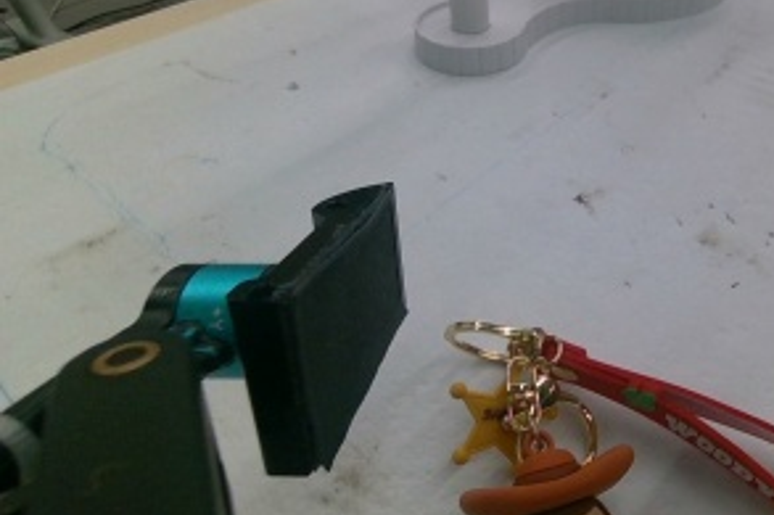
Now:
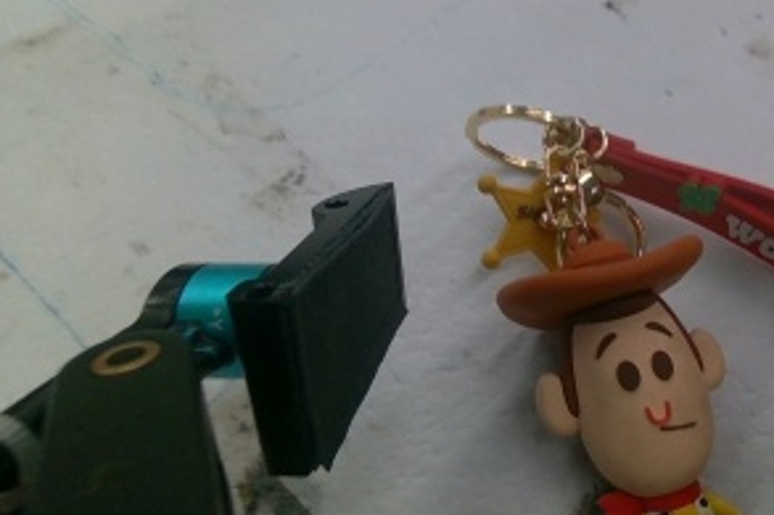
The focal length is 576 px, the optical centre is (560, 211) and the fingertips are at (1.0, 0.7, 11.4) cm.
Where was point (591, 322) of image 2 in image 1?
out of view
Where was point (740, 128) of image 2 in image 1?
[689, 316]
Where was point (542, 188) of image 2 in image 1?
[505, 394]
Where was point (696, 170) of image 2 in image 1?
[636, 376]
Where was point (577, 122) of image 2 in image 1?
[535, 334]
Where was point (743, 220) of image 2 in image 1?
[679, 420]
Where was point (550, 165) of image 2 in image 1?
[511, 372]
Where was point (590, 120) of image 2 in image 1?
[548, 328]
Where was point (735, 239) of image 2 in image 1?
[675, 431]
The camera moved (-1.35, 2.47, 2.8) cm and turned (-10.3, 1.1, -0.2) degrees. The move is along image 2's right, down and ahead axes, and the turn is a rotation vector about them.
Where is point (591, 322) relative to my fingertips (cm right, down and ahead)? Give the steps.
Same point in image 1: out of view, so can't triangulate
Depth ≈ 10.6 cm
Right of the camera = (x − centre x) × depth ÷ focal length = (591 − 560) × 10.6 ÷ 576 = 0.6 cm
Down from the camera = (y − centre y) × depth ÷ focal length = (322 − 211) × 10.6 ÷ 576 = 2.0 cm
Offset = (right, down, depth) − fingertips = (0.6, 2.0, 10.6) − (1.0, 0.7, 11.4) = (-0.4, 1.3, -0.8) cm
Between the fingers? maybe
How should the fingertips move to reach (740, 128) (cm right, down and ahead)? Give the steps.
Same point in image 1: (689, 316)
Lens distortion: small
Corrected for the turn = (689, 316) rotated by (10.3, -1.1, 0.2) degrees = (675, 212)
Parallax in y = 212 − 128 = 84 px
Pixels from centre = 212 − 211 = 1 px
Depth = (focal length × move down − pixels from centre × move ahead) ÷ parallax = (576 × 2.47 − 1 × 2.8) ÷ 84 = (1422.72 − 2.8) ÷ 84 = 1419.92 ÷ 84 = 16.9 cm
Right of the camera = (x − centre x) × depth ÷ focal length = (740 − 560) × 16.9 ÷ 576 = 5.3 cm
Down from the camera = (y − centre y) × depth ÷ focal length = (128 − 211) × 16.9 ÷ 576 = -2.4 cm
Offset = (right, down, depth) − fingertips = (5.3, -2.4, 16.9) − (1.0, 0.7, 11.4) = (4.3, -3.1, 5.5) cm
Between the fingers? no
